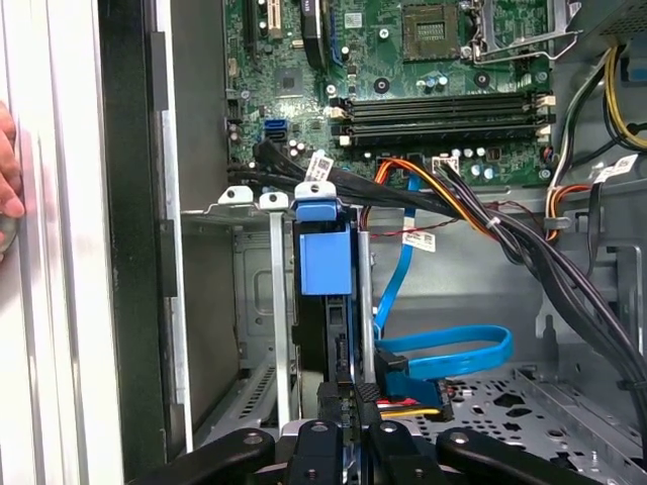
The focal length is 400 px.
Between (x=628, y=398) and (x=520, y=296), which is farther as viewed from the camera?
(x=520, y=296)

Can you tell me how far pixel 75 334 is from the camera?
0.35 m

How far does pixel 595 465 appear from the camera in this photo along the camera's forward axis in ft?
0.64

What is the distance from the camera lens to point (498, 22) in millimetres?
297

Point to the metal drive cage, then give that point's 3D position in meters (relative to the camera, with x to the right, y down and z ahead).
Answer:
(259, 302), at (-0.050, 0.046, 0.329)

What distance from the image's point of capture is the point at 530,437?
0.22m

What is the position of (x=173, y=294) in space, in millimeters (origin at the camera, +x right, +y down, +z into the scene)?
(-61, 20, 165)

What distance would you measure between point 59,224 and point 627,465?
1.379 feet

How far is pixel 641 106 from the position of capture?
11.91 inches

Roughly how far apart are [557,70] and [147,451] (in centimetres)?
36.5

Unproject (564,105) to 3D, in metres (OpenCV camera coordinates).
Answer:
(0.187, -0.109, 0.304)

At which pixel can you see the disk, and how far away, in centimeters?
(324, 264), 17.0 centimeters

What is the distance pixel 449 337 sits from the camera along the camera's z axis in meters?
0.20

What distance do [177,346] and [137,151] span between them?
0.08m

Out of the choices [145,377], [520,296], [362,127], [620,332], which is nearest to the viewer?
[145,377]

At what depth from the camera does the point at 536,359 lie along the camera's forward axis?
12.57 inches

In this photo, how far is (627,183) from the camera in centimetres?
21.5

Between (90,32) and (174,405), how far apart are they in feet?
1.10

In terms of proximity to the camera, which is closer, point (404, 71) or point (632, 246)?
point (632, 246)
